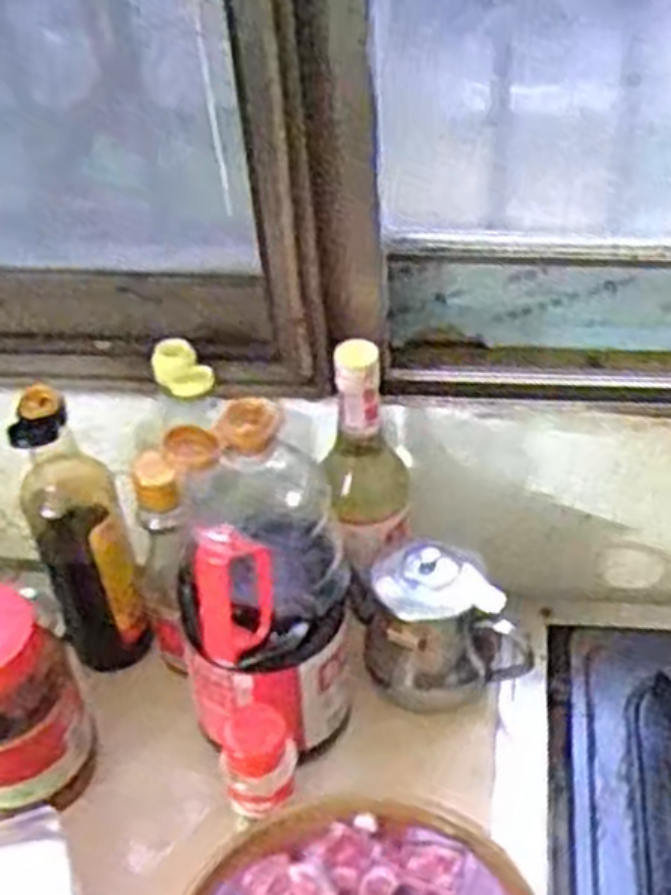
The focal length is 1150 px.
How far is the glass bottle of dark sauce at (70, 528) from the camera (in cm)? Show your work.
Endpoints: (32, 384), (126, 667)
Physical size ≈ 21.2 cm
Size in the image = √((126 − 32)² + (667 − 384)²) = 298 px
Distance = focal length × physical size ÷ size in the image = 1150 × 21.2 ÷ 298 = 81.8 cm
